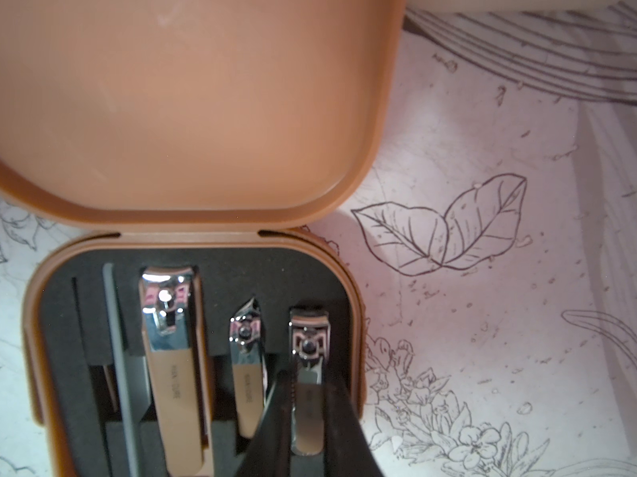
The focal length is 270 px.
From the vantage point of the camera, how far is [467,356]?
11.6 centimetres

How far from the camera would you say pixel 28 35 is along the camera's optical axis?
0.07 metres

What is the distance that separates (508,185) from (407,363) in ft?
0.25

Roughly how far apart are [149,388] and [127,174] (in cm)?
6.9

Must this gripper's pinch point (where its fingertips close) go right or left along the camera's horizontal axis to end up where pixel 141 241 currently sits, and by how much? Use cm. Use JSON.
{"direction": "left", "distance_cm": 5.3}

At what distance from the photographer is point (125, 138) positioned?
2.93 inches

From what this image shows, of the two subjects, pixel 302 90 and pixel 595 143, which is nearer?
pixel 302 90

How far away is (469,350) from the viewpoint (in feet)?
0.38

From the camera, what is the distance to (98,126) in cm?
7.3

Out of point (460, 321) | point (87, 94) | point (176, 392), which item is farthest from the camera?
point (460, 321)

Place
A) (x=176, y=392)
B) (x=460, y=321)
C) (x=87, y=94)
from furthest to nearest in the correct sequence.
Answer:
(x=460, y=321)
(x=176, y=392)
(x=87, y=94)

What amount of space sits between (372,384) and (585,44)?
0.464 feet

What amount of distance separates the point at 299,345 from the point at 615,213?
13.1 cm

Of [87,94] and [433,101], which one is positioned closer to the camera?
[87,94]

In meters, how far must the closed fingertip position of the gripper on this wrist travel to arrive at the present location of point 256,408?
0.02

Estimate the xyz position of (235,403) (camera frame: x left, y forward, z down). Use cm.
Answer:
(3.0, 9.8, 5.6)

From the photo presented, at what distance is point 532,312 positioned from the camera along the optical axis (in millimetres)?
114

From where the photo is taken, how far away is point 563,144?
10.3cm

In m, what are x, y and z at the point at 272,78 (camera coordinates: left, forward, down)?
(0.013, 0.074, -0.042)

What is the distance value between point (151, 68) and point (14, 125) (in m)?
0.05

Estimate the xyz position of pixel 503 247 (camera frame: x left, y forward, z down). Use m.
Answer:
(-0.072, 0.108, 0.003)

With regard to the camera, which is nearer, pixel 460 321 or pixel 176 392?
pixel 176 392

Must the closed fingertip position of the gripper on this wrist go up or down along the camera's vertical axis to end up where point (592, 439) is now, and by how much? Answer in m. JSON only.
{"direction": "down", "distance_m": 0.036}

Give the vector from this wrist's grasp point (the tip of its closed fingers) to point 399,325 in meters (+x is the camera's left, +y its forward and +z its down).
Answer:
(-0.036, 0.015, -0.016)

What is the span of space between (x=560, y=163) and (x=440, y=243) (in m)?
0.05

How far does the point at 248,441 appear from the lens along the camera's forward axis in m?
0.10

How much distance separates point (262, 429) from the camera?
0.225ft
